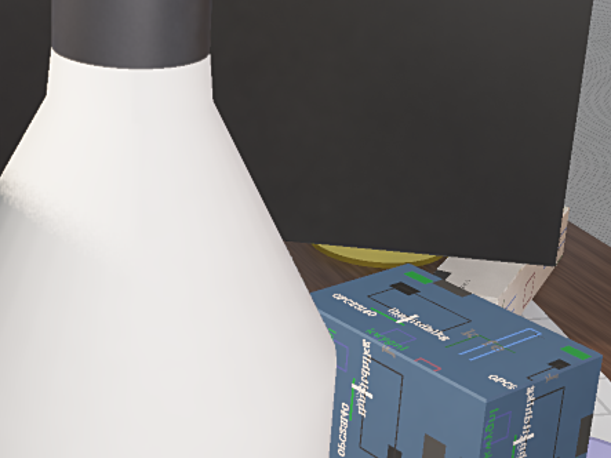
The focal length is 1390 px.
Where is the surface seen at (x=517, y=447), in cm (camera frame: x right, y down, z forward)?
(6.9, 7.1, 45.1)

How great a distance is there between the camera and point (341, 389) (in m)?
0.48

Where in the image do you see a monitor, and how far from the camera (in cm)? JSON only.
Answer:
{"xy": [322, 42], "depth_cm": 70.8}

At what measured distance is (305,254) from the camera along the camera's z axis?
0.94 meters

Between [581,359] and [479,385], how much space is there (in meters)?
0.04

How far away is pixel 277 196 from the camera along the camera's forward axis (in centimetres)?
74.0

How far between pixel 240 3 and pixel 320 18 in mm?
41

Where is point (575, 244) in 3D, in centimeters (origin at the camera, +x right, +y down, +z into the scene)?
(19.3, 1.1, 99.5)

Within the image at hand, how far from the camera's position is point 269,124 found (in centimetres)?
72.6

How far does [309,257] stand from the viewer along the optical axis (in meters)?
0.94

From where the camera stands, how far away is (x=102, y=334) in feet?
0.82

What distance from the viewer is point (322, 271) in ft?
3.02

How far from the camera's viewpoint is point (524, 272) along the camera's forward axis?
85.9 centimetres
